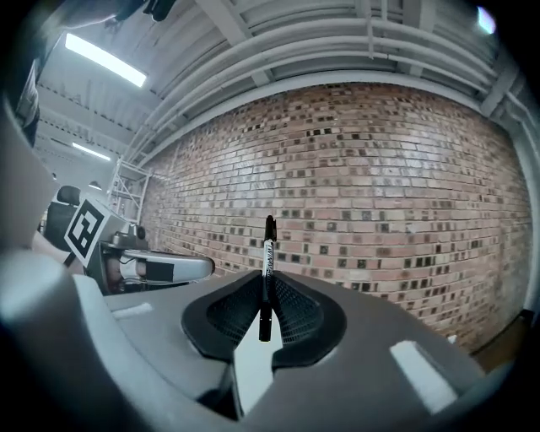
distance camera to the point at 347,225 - 58.2 centimetres
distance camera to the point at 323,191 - 66.0 centimetres
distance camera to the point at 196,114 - 170.3 centimetres
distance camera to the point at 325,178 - 66.8 centimetres
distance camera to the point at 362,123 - 62.3 centimetres
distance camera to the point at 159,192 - 150.3 centimetres
